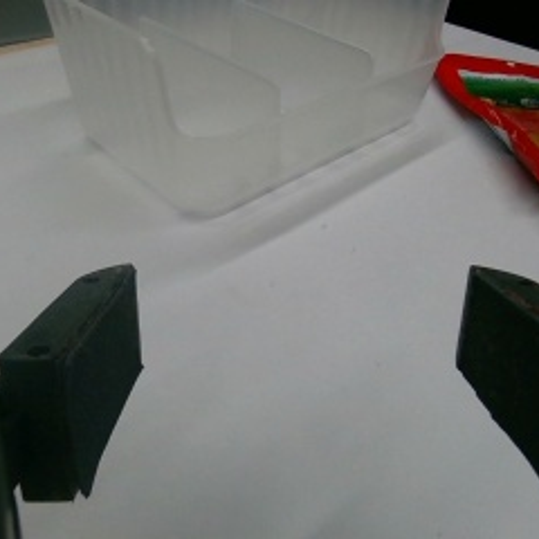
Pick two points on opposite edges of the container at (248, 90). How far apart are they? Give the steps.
True size ~ 23.0 cm
Edges: (77, 108), (418, 108)
Apparent size = 418 - 77 = 341 px
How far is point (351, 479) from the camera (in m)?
0.17
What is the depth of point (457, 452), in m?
0.18
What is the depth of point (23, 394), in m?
0.07
